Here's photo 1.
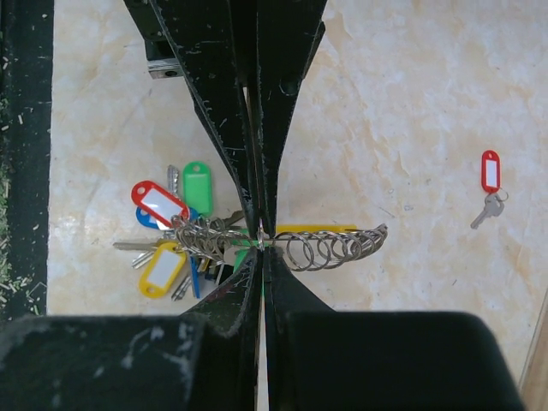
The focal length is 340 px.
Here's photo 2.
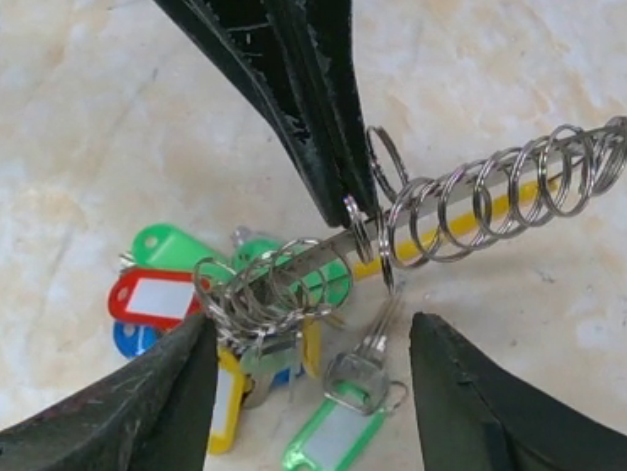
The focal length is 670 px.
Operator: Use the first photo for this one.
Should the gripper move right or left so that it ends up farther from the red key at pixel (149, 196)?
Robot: right
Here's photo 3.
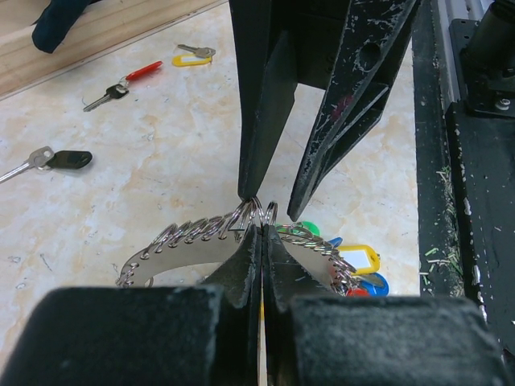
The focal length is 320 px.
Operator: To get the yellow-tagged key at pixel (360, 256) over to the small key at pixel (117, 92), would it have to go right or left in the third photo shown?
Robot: left
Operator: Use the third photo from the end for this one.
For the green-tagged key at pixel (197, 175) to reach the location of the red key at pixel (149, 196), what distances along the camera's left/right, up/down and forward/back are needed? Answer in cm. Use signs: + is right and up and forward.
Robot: (-3.4, -1.8, -1.4)
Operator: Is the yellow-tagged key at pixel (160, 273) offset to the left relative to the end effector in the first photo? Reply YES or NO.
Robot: YES
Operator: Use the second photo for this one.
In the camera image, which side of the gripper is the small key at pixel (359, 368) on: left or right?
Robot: right
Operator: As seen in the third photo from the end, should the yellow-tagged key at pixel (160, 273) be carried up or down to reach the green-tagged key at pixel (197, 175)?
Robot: up
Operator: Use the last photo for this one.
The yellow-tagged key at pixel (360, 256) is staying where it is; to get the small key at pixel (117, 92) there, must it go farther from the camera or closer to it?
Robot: closer
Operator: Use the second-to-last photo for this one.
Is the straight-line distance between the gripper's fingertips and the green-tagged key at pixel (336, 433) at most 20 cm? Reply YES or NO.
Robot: YES
